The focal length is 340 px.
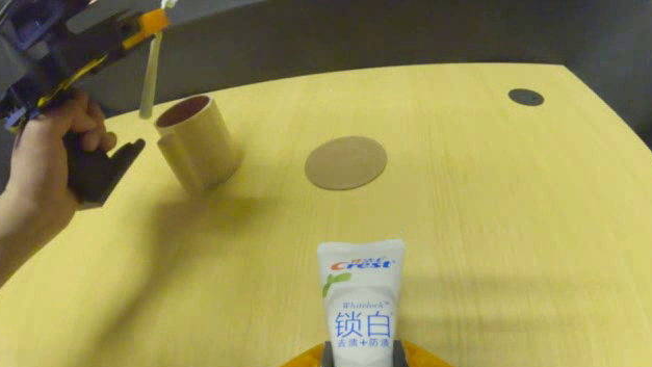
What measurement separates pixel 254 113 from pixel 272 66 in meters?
0.15

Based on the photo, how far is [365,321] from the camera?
134 mm

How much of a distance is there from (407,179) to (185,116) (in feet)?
0.95

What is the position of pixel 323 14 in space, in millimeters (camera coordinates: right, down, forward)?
(-11, -337, 533)

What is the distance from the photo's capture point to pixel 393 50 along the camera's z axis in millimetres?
575

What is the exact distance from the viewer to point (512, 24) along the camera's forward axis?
1.589ft

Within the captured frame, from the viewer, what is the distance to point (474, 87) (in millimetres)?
496

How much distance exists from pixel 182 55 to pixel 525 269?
70.7 cm

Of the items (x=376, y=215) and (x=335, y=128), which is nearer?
(x=376, y=215)

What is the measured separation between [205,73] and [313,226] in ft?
1.66

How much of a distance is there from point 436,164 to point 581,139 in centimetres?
21.3

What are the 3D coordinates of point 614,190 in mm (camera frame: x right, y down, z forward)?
(315, -3, 281)

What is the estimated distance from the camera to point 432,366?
10.6 cm

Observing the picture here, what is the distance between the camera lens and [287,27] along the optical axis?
22.05 inches

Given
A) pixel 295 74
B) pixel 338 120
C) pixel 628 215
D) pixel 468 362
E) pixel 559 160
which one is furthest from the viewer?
pixel 295 74

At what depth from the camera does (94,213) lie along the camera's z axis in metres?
0.44

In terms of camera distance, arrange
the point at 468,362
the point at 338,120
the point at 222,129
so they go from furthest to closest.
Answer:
1. the point at 338,120
2. the point at 222,129
3. the point at 468,362

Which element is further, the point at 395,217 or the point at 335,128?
the point at 335,128

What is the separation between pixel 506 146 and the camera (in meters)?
0.37

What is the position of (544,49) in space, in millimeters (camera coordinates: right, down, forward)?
(393, -304, 504)

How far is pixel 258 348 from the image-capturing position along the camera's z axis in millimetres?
239

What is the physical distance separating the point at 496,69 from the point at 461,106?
0.595 feet

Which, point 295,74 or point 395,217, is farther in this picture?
point 295,74
